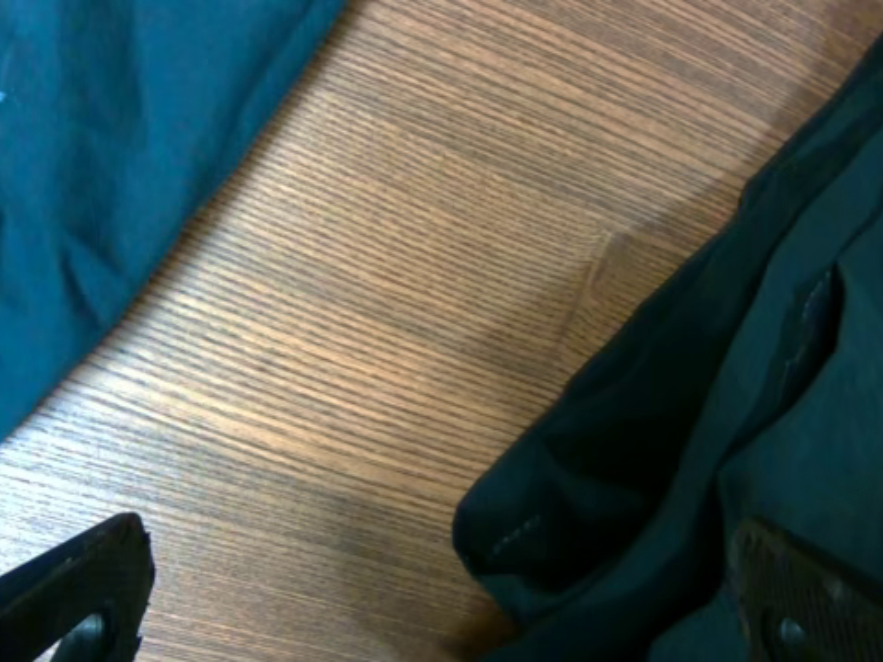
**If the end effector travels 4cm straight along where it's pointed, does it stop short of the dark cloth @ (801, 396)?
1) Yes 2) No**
1

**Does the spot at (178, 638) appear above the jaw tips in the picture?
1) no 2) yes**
1

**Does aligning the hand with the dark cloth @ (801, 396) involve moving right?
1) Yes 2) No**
1

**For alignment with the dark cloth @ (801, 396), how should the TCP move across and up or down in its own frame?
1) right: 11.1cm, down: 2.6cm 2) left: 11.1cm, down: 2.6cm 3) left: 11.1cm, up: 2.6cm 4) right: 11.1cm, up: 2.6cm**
1

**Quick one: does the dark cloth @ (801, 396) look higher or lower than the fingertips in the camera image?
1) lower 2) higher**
2

